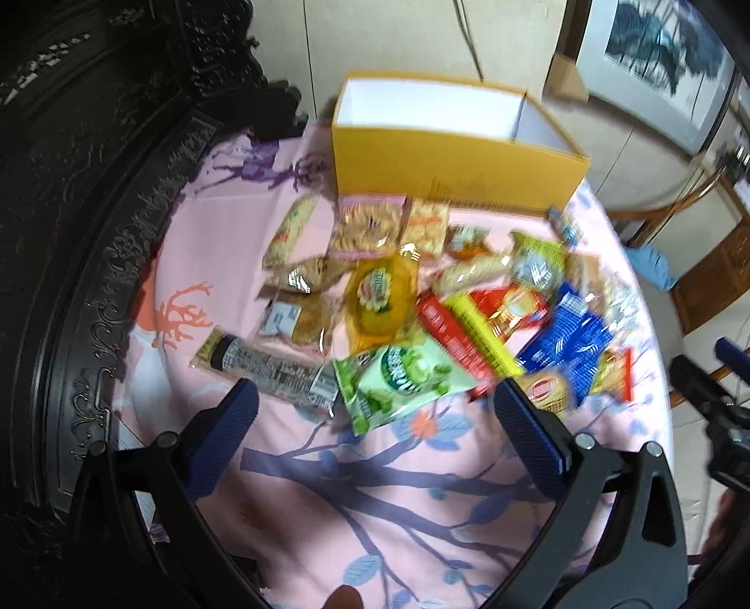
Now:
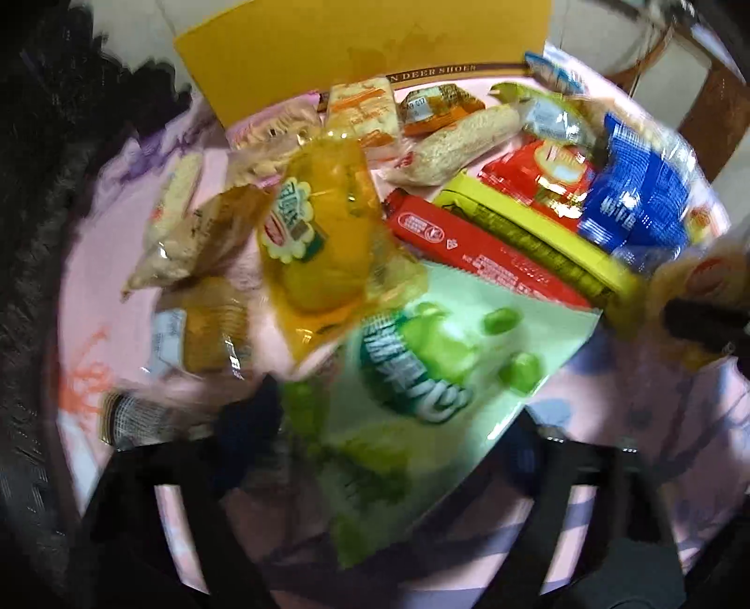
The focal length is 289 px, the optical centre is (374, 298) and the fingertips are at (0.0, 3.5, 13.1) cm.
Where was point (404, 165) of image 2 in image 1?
[436, 277]
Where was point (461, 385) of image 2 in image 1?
[417, 385]
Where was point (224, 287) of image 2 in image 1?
[324, 304]
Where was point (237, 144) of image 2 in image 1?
[346, 213]
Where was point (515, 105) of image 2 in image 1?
[516, 254]
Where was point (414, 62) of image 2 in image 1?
[470, 197]
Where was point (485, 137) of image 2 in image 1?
[484, 274]
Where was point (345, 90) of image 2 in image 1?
[421, 207]
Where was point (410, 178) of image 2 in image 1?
[436, 286]
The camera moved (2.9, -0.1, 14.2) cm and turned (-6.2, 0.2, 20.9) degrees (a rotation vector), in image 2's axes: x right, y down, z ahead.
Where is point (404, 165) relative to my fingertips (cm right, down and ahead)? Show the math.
Match in image 1: (436, 277)
Lens distortion: too large to triangulate
Depth ~ 14.4 cm
Right of the camera ~ 1.7 cm
Down from the camera ~ -7.2 cm
Offset = (right, down, depth) - fingertips = (1.7, -7.2, 14.4) - (0.0, 3.5, 13.1) = (1.7, -10.7, 1.3) cm
Between the fingers? no
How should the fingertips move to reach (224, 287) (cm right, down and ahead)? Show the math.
Match in image 1: (324, 304)
Lens distortion: too large to triangulate
Depth ~ 13.6 cm
Right of the camera ~ -7.8 cm
Down from the camera ~ -0.6 cm
Offset = (right, down, depth) - fingertips = (-7.8, -0.6, 13.6) - (0.0, 3.5, 13.1) = (-7.8, -4.1, 0.5) cm
Between the fingers? no
